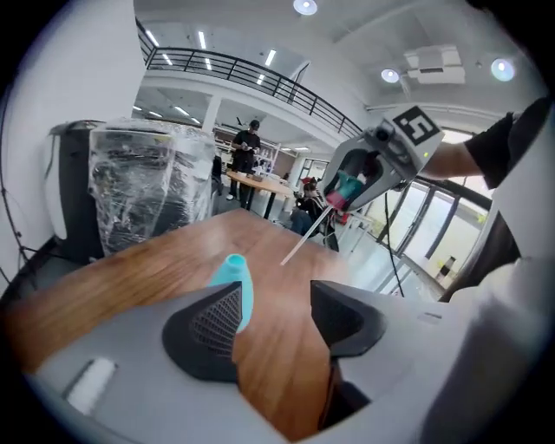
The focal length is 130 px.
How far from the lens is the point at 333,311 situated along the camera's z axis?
0.06 metres

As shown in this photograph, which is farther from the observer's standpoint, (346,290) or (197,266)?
(197,266)

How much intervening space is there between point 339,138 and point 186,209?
15.243 ft

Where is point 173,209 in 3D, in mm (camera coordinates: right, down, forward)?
(-415, -39, 450)

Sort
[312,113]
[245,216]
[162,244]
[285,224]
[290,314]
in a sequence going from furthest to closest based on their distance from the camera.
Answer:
[312,113] > [285,224] > [245,216] > [162,244] > [290,314]

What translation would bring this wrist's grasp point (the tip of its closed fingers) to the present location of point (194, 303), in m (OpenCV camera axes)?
(-0.050, -0.010, -0.056)

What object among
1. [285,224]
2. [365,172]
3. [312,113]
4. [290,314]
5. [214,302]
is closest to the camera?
[214,302]

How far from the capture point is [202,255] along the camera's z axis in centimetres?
30.6

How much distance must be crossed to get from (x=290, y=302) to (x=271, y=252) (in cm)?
18.0

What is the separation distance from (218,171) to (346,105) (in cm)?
486.3

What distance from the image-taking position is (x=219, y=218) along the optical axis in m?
0.51

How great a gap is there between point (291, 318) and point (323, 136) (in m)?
4.45

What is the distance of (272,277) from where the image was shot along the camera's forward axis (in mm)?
326

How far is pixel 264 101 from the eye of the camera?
2.65m

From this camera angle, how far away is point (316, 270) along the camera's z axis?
1.330 ft

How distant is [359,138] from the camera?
0.17 metres

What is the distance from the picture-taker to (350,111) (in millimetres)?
3411

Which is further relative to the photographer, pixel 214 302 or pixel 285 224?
pixel 285 224

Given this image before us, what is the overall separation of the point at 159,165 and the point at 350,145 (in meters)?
0.50

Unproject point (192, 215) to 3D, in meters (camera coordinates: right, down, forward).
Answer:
(-0.383, -0.016, 0.541)

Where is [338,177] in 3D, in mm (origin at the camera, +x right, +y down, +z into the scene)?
(90, -61, 176)

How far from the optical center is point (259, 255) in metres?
0.39

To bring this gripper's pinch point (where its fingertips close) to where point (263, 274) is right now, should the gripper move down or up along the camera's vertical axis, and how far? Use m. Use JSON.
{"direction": "down", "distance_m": 0.090}

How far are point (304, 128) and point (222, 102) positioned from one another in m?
2.35

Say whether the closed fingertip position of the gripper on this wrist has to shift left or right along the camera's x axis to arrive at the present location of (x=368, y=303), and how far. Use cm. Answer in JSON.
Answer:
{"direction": "right", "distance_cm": 3.5}

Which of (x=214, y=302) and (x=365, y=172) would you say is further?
(x=365, y=172)

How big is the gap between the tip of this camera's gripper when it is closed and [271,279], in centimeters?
23.0
